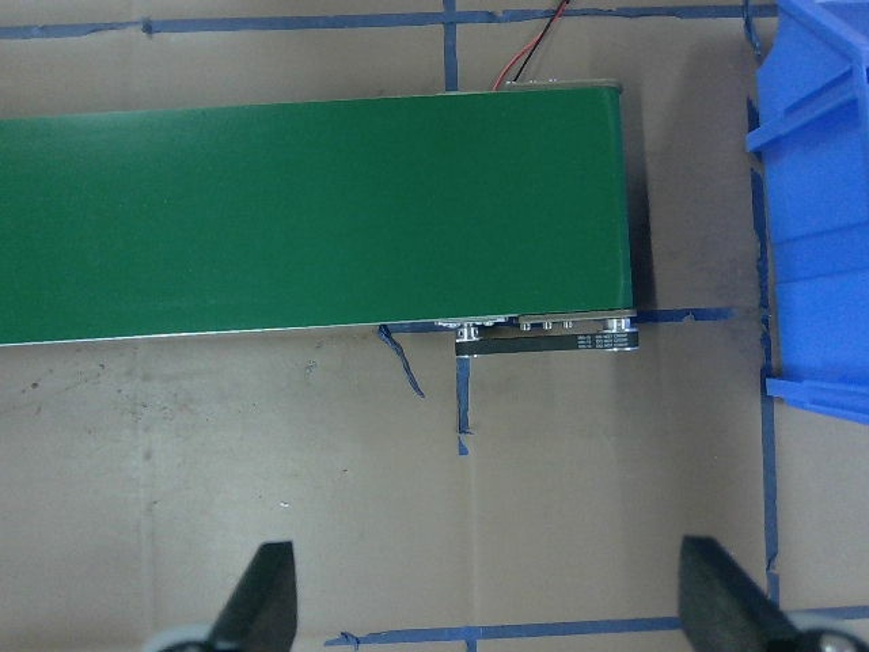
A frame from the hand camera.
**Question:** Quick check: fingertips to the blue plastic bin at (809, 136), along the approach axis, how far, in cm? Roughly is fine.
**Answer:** About 28 centimetres.

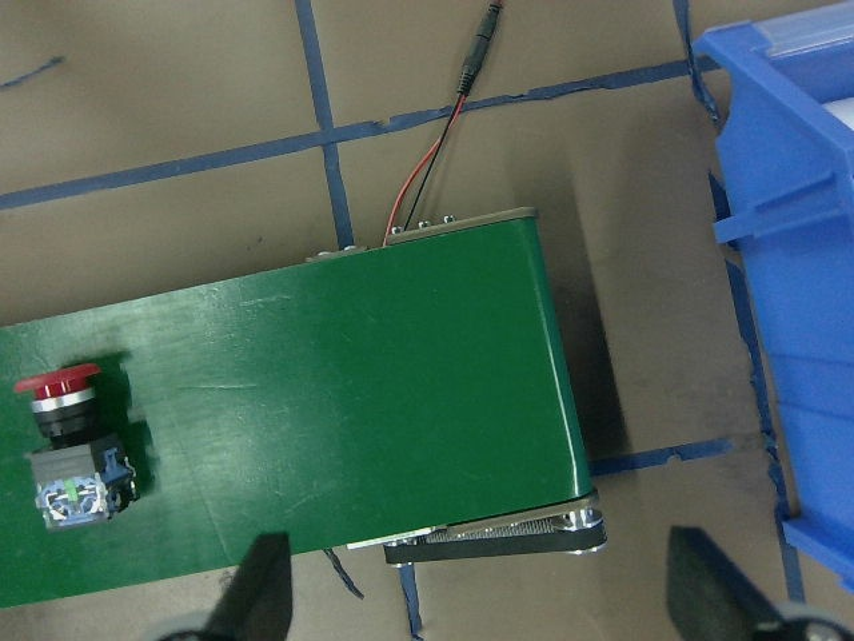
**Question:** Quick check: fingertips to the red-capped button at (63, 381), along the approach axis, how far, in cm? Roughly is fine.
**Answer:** About 16 centimetres.

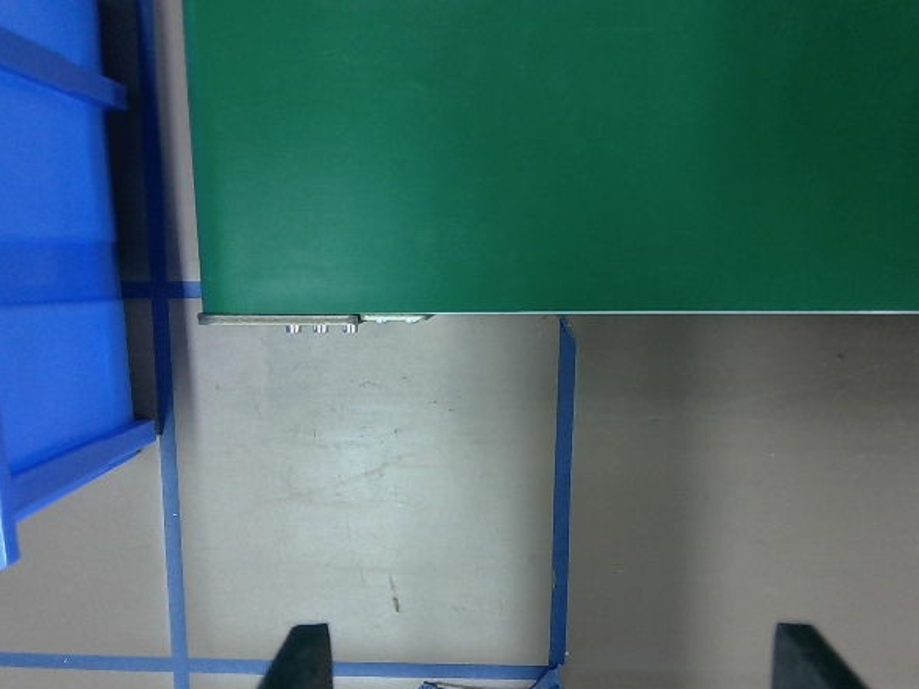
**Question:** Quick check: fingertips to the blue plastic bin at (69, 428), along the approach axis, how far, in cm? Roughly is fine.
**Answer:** About 21 centimetres.

